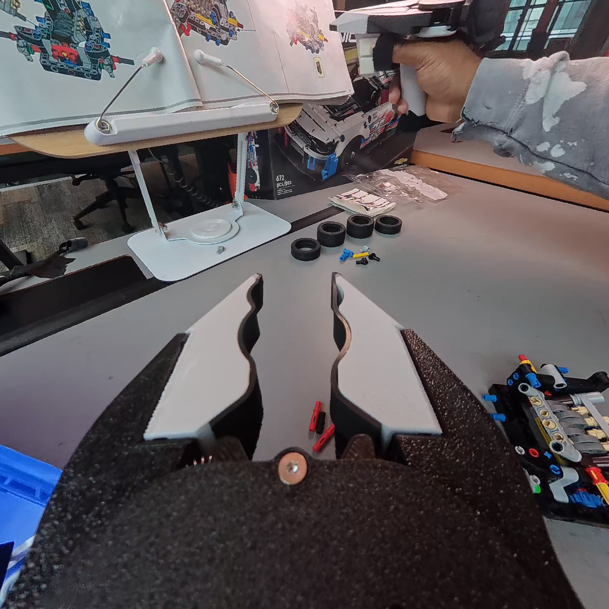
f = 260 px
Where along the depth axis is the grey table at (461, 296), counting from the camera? The grey table at (461, 296) is at a depth of 0.308 meters.
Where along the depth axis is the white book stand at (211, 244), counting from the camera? The white book stand at (211, 244) is at a depth of 0.392 meters.
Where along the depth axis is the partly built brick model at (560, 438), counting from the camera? The partly built brick model at (560, 438) is at a depth of 0.162 meters.
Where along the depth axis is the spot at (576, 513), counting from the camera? The spot at (576, 513) is at a depth of 0.152 meters.
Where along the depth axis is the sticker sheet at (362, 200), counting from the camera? The sticker sheet at (362, 200) is at a depth of 0.496 meters.
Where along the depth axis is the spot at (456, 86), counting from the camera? The spot at (456, 86) is at a depth of 0.294 meters.
